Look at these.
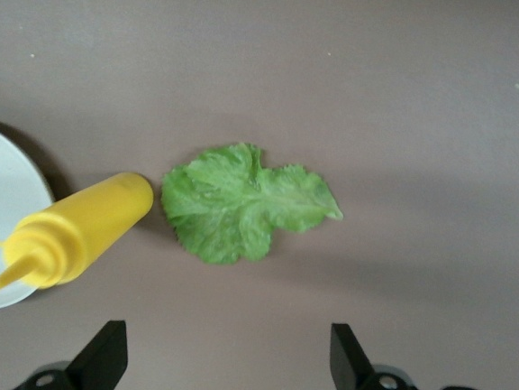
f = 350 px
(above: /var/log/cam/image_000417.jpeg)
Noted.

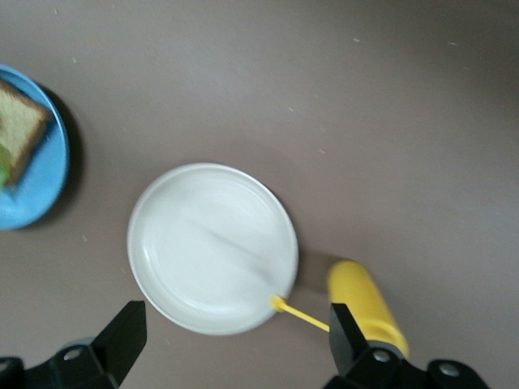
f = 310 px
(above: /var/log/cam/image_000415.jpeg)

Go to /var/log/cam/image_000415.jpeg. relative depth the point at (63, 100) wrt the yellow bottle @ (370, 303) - 0.111 m
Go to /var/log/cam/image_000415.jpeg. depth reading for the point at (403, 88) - 0.331 m
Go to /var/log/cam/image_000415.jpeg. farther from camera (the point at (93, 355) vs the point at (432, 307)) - The point at (432, 307)
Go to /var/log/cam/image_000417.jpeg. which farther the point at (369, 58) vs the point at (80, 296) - The point at (80, 296)
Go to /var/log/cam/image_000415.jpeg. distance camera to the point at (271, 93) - 0.349 m
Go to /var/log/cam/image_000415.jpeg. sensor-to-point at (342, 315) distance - 0.133 m
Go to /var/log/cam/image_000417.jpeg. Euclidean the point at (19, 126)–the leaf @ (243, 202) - 0.228 m
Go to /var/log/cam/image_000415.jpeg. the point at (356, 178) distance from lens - 0.347 m
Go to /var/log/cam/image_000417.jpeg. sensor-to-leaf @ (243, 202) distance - 0.324 m
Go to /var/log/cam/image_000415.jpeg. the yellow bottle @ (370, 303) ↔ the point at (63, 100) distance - 0.414 m
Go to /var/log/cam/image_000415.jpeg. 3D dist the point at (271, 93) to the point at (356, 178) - 0.134 m
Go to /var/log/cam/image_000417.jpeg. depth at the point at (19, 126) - 0.331 m
